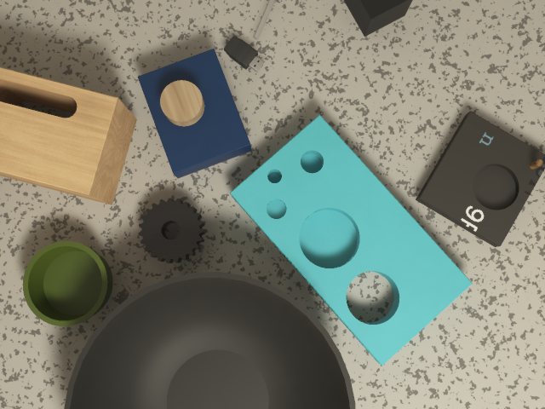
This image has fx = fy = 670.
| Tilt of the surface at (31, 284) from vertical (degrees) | 6 |
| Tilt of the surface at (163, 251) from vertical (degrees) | 90 |
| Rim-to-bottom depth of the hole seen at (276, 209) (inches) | 0.2 |
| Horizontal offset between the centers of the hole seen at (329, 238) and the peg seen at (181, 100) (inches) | 4.6 |
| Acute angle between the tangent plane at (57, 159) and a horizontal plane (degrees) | 0 |
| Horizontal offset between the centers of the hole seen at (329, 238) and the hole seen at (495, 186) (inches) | 4.2 |
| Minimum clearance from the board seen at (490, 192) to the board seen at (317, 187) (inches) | 0.5 |
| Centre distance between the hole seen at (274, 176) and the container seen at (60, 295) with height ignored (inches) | 5.4 |
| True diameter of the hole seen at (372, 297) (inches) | 1.2 |
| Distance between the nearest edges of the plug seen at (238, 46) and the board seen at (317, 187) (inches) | 1.9 |
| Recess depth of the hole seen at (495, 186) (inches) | 0.2 |
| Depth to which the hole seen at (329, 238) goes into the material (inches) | 0.5 |
